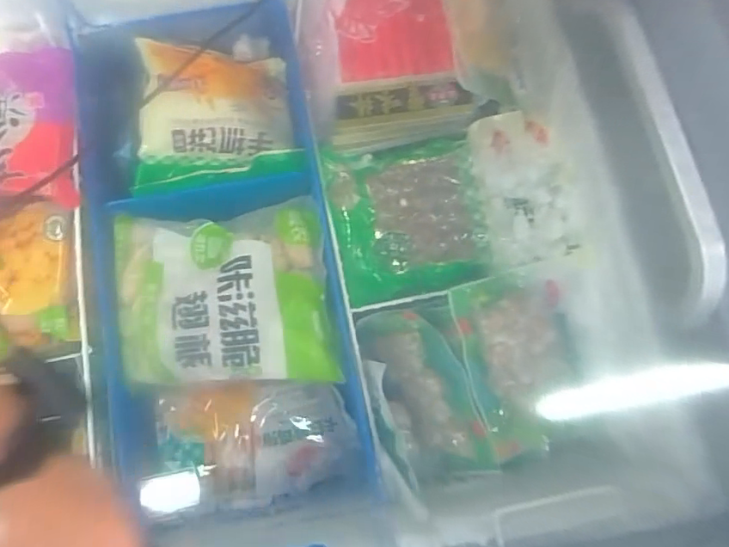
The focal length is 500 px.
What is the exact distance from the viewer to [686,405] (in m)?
0.543

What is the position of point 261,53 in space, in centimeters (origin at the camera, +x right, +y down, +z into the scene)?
(-15.0, -32.0, 69.5)

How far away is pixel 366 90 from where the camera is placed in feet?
1.860

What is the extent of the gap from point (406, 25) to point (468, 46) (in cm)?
7.4

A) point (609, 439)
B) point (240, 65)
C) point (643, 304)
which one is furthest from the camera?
point (240, 65)

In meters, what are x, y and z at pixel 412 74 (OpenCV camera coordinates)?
(0.052, -0.228, 0.570)

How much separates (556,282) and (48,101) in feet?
2.061

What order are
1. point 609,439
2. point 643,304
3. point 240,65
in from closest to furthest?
1. point 643,304
2. point 609,439
3. point 240,65

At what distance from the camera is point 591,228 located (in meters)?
0.597

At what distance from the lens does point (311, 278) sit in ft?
1.955

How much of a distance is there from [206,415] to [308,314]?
19.9 centimetres

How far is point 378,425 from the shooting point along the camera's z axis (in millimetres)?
595

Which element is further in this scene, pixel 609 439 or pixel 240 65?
pixel 240 65

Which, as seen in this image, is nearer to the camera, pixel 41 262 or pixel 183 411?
pixel 41 262

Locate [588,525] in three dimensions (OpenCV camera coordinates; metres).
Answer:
(0.200, 0.228, 0.520)

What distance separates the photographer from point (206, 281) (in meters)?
0.548

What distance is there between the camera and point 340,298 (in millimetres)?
611

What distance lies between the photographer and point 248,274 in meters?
0.547

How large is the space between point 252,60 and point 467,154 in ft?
1.107

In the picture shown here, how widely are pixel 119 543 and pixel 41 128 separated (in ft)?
1.446

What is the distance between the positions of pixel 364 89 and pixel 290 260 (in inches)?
8.56

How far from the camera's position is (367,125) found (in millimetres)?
579

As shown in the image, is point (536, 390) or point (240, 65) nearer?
point (536, 390)
